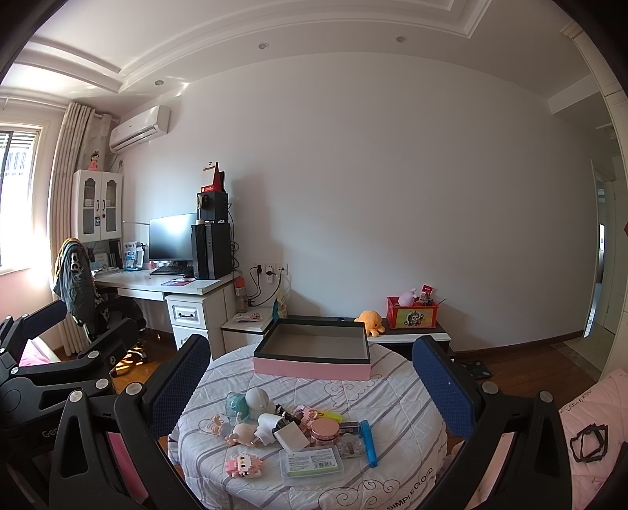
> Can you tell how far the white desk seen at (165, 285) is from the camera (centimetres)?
139.8
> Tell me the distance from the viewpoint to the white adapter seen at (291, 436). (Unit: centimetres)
32.6
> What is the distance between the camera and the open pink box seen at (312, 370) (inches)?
21.3
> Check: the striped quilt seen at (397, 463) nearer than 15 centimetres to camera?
no
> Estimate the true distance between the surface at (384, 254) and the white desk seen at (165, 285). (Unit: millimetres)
1525
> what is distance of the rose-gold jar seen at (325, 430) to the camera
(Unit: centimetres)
31.9
